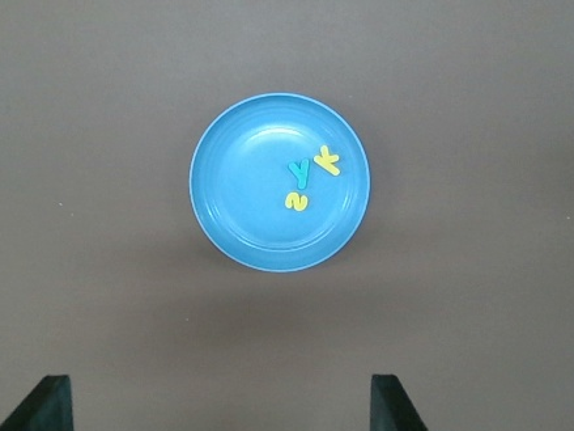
So how far away from us is the blue plate at (279, 202) in this picture (cm)? Answer in a sentence.
Answer: The blue plate at (279, 202) sits about 57.5 centimeters away.
Before approaching the blue plate at (279, 202), how far must I move horizontally and vertically to be lined up (cm)? Answer in a sentence.
Answer: That's 3.7 centimeters right and 1.7 centimeters up.
